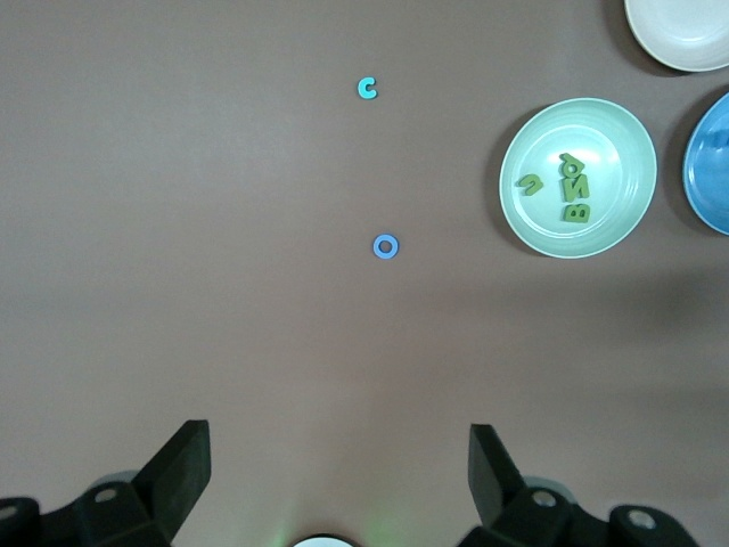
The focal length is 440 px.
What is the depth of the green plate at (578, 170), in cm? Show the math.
Physical size ≈ 19.8 cm
Opposite edges: (541, 251), (614, 104)
Size in pixels = √((614 − 541)² + (251 − 104)²) = 164 px
Distance = focal length × physical size ÷ size in pixels = 440 × 19.8 ÷ 164 = 53.1 cm
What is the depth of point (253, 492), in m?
0.69
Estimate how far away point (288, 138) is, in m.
0.57
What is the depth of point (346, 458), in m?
0.67
